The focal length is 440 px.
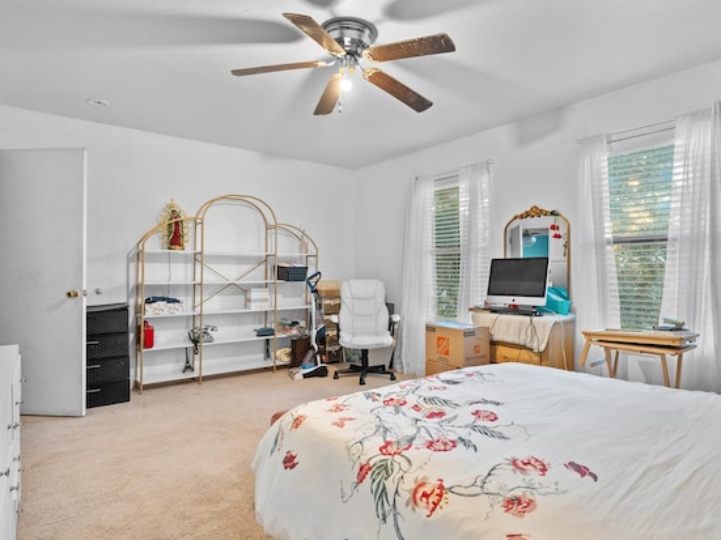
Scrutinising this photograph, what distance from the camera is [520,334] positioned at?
3.64m

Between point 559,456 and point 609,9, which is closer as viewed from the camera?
point 559,456

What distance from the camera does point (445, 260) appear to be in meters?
4.89

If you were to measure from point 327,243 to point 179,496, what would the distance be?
13.1ft

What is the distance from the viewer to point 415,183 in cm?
511

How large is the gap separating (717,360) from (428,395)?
2244 mm

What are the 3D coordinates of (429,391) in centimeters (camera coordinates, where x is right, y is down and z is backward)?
(31, 54, -194)

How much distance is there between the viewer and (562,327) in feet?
11.6

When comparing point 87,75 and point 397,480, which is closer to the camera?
point 397,480

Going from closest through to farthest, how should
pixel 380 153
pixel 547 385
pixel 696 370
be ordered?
1. pixel 547 385
2. pixel 696 370
3. pixel 380 153

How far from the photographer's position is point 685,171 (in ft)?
9.76

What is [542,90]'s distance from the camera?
3442 millimetres

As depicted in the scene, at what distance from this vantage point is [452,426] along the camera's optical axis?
150cm

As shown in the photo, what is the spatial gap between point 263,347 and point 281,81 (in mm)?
3168

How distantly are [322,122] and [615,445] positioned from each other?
373 centimetres

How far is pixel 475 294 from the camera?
14.6 feet

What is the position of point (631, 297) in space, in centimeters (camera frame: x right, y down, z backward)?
(211, 21, -334)

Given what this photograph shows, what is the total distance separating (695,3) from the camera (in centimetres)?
227

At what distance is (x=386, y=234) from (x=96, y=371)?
3446 mm

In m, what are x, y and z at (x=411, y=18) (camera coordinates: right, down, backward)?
(0.29, -1.42, -2.48)

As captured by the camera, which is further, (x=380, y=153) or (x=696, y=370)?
(x=380, y=153)

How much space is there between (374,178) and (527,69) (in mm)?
2996

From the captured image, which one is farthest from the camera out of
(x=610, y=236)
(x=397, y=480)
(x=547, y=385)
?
(x=610, y=236)
